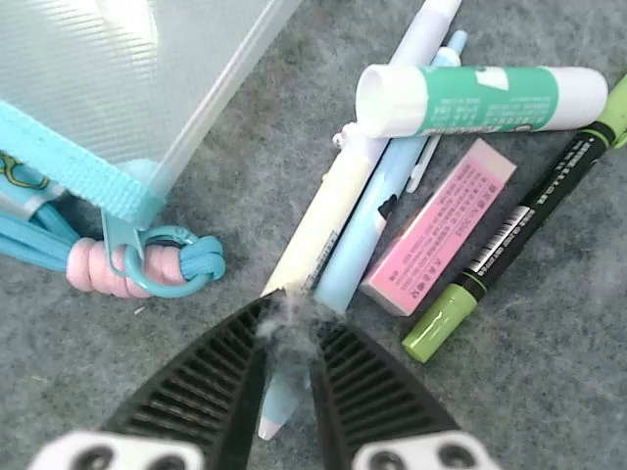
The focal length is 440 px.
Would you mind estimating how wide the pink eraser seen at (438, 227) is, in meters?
0.016
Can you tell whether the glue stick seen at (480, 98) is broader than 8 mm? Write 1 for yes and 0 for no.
1
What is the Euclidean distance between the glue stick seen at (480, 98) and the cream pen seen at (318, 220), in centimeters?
5.9
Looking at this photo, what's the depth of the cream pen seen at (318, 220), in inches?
5.3
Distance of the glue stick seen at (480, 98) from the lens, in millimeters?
128
